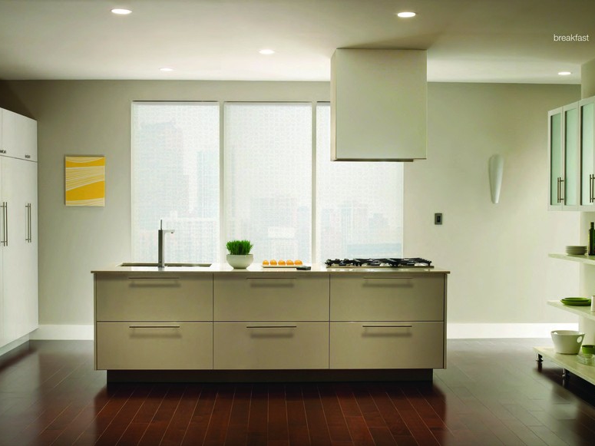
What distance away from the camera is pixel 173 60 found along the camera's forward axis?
542 centimetres

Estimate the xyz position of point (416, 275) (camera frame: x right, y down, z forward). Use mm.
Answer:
(877, 390, 4745)

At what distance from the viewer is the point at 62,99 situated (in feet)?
21.0

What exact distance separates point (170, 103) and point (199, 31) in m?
2.02

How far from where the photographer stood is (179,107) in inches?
253

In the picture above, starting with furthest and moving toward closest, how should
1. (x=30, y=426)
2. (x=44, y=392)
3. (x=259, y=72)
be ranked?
(x=259, y=72) → (x=44, y=392) → (x=30, y=426)

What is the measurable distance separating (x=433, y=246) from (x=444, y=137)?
1107 millimetres

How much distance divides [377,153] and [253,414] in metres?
2.17

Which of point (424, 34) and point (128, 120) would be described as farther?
point (128, 120)

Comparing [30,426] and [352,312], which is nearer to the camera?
[30,426]

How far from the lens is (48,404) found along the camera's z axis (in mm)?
4232

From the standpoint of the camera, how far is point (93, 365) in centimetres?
533

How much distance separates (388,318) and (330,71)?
2263 mm

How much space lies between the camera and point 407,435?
3647 millimetres

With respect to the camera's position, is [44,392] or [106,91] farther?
[106,91]

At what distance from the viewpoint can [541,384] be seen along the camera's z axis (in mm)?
4713

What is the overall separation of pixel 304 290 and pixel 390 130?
1415mm

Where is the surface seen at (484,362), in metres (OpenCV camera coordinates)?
(1.57, 1.18, 5.42)

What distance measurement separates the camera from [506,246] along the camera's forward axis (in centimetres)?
656

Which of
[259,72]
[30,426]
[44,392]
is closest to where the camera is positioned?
[30,426]

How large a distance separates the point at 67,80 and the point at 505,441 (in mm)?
5155

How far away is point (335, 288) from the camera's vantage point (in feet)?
15.5

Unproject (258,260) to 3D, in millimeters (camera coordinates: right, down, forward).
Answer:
(-389, 373, 6397)
